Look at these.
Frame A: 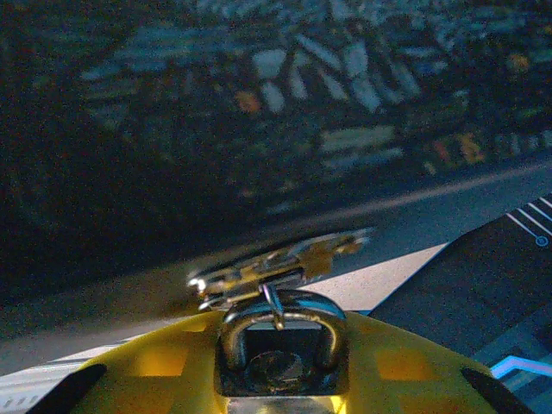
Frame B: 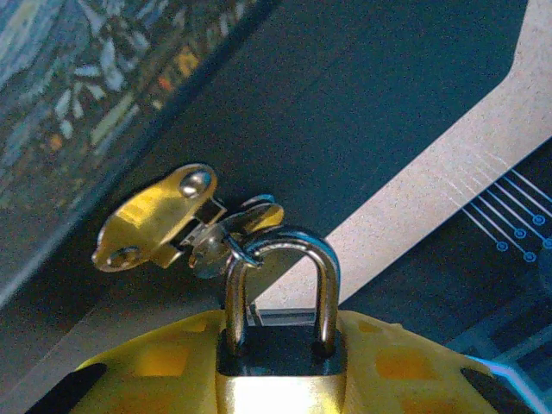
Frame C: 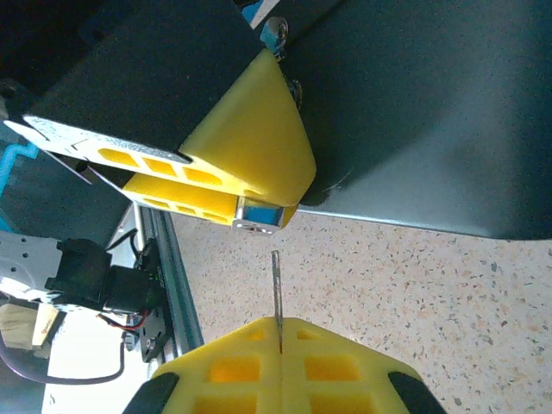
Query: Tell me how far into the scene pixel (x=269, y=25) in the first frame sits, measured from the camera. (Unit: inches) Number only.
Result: 2.2
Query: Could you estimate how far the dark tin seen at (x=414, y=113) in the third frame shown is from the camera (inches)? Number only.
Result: 3.2
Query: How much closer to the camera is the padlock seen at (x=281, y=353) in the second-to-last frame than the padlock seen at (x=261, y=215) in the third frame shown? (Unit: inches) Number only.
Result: 1.5
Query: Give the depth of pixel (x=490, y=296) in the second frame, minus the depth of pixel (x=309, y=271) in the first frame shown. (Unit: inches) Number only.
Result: 20.6
